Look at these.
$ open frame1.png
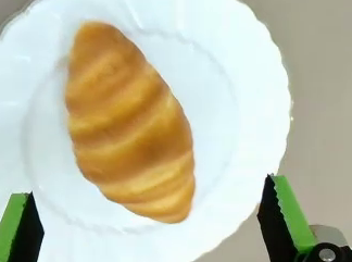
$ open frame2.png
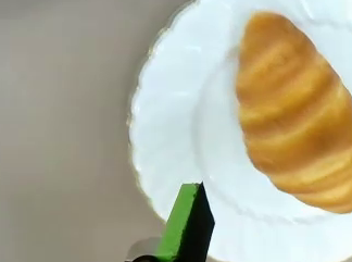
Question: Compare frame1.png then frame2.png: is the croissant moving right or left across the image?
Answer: right

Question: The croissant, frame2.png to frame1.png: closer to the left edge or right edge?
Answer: left edge

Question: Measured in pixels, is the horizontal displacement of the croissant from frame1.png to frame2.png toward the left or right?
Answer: right

